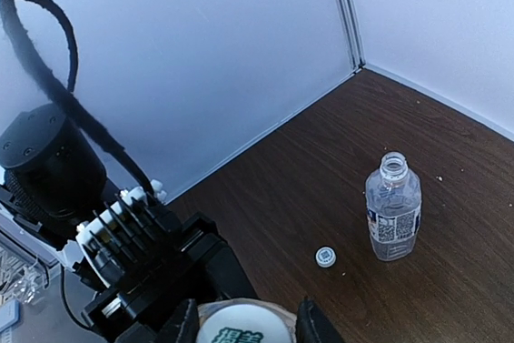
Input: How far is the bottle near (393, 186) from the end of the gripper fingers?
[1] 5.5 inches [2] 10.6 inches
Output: 2
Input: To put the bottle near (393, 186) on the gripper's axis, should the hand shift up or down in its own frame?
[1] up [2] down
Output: 2
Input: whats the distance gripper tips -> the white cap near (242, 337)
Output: 0.6 inches
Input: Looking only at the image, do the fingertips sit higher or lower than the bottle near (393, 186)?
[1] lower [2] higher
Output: 1
